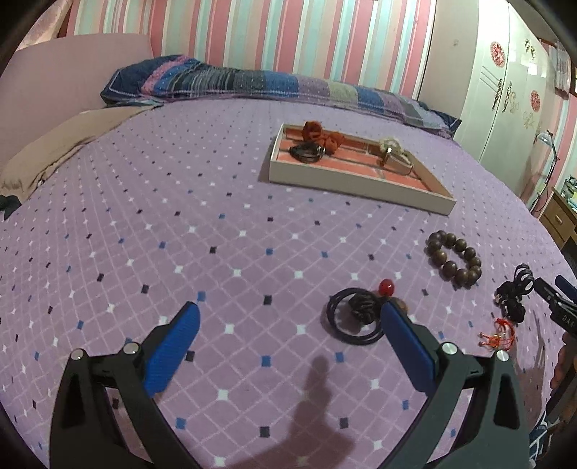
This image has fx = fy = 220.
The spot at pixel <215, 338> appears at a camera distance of 14.1cm.
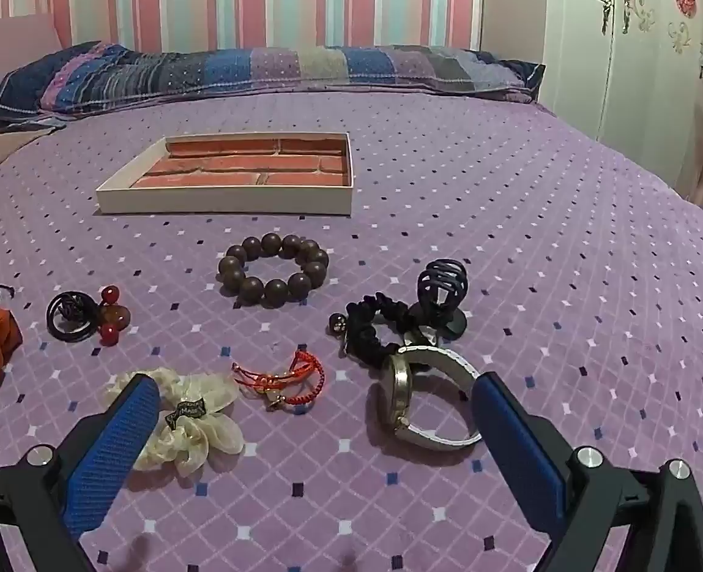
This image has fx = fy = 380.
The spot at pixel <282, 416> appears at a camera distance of 21.5cm.
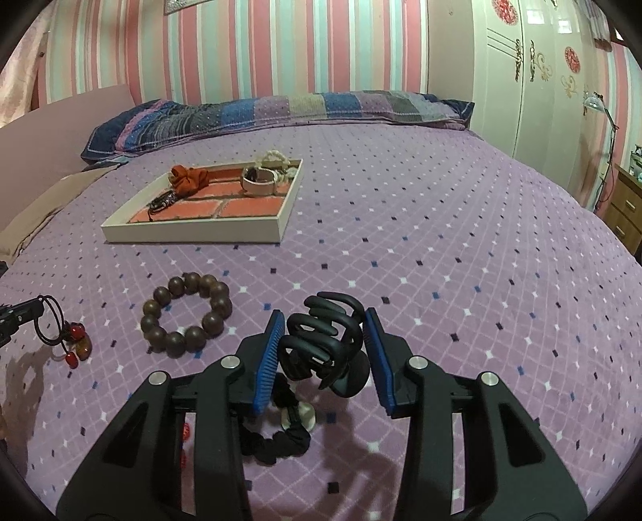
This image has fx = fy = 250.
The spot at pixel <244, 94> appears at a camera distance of 140.8cm.
